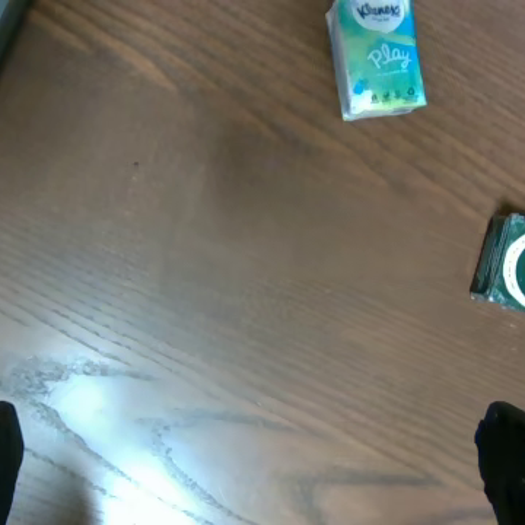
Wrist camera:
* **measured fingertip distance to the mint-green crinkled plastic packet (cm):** 28.3
